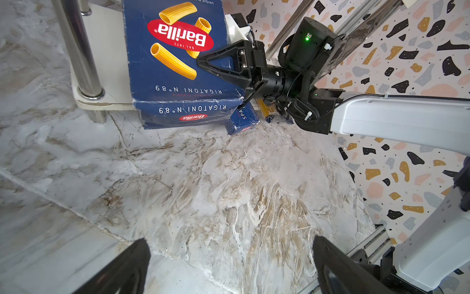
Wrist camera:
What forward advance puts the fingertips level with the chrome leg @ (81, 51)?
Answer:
138 mm
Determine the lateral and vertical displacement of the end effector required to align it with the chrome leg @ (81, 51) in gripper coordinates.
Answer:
159 mm left; 99 mm up
